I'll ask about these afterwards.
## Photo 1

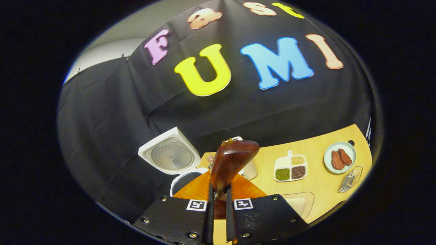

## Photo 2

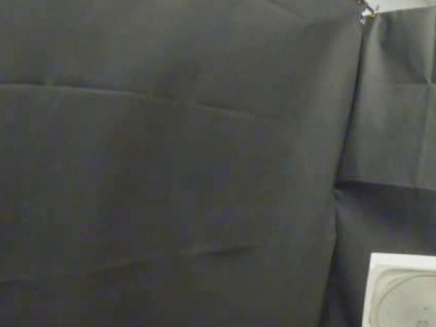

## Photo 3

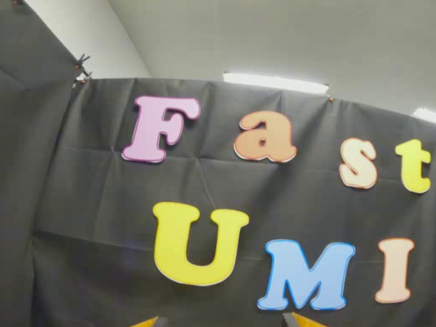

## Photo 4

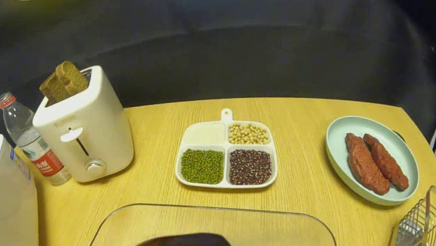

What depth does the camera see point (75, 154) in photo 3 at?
about 40.4 inches
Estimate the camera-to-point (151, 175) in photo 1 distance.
about 30.0 inches
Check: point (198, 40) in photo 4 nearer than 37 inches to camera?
yes
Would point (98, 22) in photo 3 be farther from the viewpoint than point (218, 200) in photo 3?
yes
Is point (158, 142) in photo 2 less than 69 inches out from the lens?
yes
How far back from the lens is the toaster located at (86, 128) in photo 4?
about 10.3 inches
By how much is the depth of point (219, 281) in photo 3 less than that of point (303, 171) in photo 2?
13.2 inches
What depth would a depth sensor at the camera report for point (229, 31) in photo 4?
about 19.7 inches
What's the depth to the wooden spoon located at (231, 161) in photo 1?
about 2.8 inches
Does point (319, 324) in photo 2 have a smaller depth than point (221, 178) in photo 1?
no
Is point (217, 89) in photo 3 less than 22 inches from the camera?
no
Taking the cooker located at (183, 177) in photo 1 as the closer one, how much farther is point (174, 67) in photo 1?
about 3.3 inches
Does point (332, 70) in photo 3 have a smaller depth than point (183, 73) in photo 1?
no
